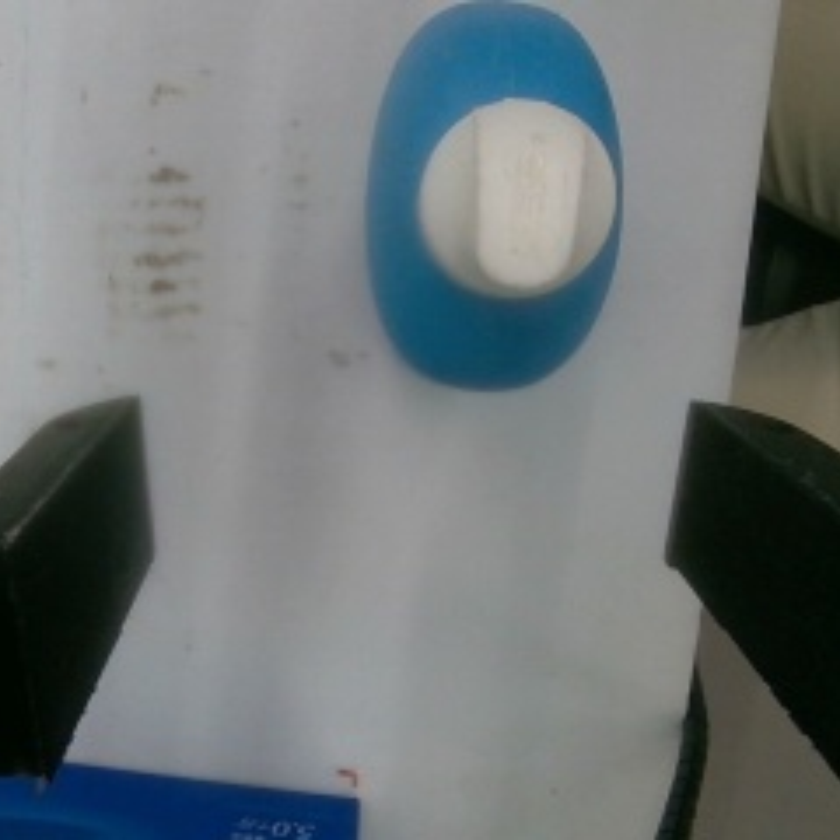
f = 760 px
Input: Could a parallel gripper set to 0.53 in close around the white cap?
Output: Nope
